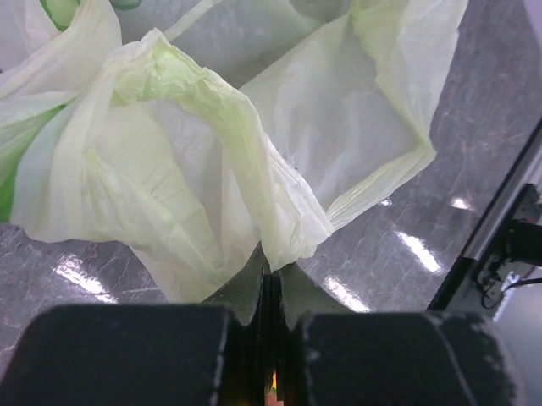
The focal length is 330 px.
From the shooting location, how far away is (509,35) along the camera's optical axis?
488 mm

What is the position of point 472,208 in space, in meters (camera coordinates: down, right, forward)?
(0.007, 0.290, 0.487)

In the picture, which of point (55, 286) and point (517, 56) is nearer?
point (55, 286)

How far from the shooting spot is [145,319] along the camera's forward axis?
0.03 m

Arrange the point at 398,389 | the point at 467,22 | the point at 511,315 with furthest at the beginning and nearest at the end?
the point at 511,315 → the point at 467,22 → the point at 398,389

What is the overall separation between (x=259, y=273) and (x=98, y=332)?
2.88 inches

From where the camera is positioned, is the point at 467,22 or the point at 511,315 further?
the point at 511,315

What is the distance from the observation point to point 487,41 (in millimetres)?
464

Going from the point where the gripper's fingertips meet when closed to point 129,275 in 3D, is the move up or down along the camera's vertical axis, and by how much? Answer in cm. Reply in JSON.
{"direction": "down", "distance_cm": 4.1}

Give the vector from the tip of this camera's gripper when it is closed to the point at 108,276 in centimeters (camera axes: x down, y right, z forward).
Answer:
(4.0, -13.4, 11.8)

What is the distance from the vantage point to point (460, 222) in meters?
0.48

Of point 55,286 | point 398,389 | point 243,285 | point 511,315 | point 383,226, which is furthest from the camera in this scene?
point 511,315

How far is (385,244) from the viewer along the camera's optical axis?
0.41 meters

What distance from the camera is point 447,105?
438 mm

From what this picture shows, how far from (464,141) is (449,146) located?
0.113 feet

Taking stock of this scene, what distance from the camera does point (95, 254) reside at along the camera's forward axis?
0.26 meters

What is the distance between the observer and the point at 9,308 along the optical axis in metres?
0.24

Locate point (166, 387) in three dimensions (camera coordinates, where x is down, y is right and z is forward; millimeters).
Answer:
(16, -10, 29)

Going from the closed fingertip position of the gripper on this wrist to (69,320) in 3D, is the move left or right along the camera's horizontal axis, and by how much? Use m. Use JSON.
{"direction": "left", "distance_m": 0.019}

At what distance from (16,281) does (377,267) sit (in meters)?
0.36

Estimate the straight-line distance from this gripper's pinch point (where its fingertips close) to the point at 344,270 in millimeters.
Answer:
254

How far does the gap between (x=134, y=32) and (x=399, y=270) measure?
0.39 metres

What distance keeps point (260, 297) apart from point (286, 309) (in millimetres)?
13

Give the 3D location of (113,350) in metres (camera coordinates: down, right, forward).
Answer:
(0.014, -0.015, 0.031)

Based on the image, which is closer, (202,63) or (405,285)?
(202,63)

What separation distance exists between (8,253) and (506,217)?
0.63 meters

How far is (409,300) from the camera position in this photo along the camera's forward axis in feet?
1.45
